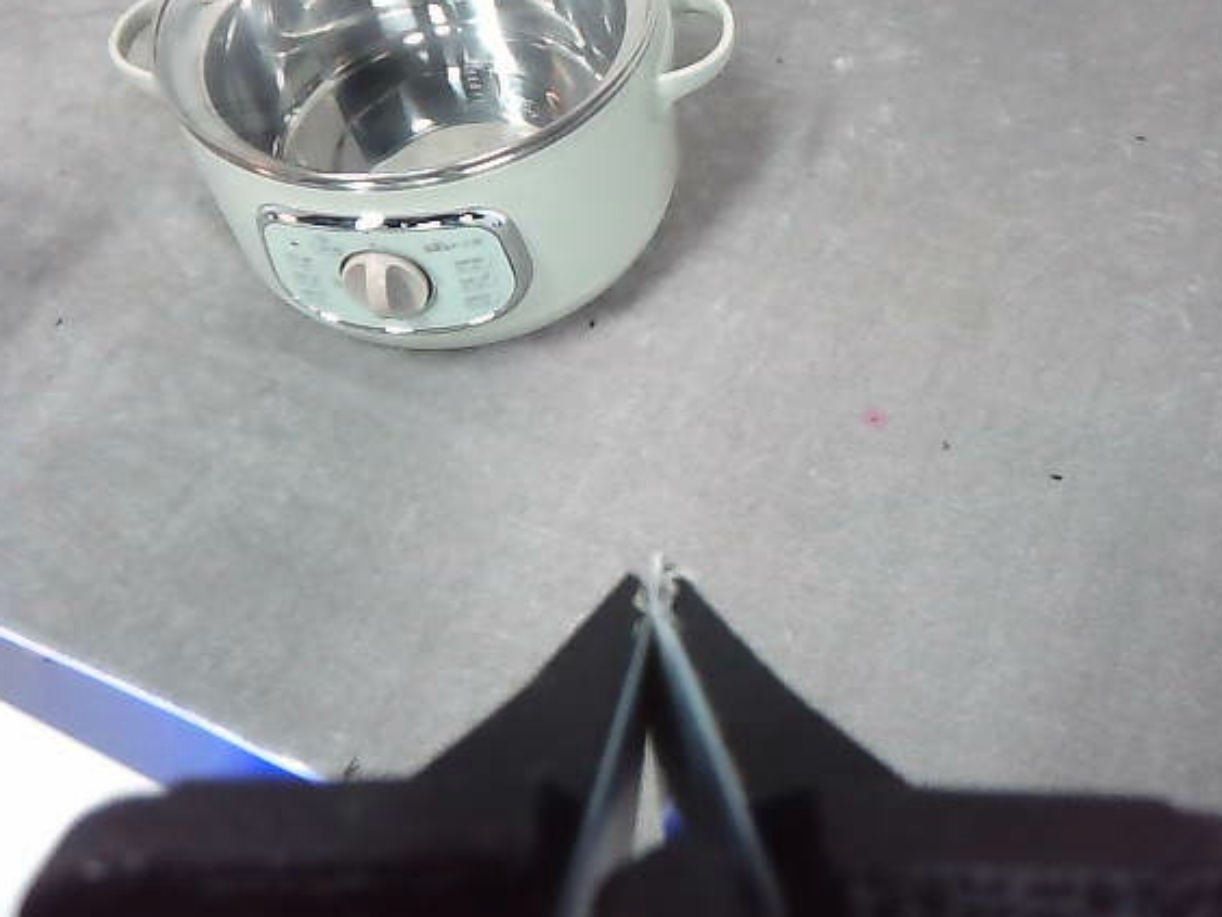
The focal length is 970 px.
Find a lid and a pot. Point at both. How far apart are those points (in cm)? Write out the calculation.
Lid: at (488, 18), depth ~ 54.8 cm
Pot: at (421, 85), depth ~ 57.0 cm
Difference in the image plane ~ 5.3 cm
Depth difference = 57.0 - 54.8 = 2.2 cm
Total distance = sqrt(difference in the image plane**2 + depth difference**2) = sqrt(5.3**2 + 2.2**2) = 5.7 cm
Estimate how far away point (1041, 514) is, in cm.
45.9
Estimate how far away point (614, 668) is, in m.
0.099
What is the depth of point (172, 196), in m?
0.591
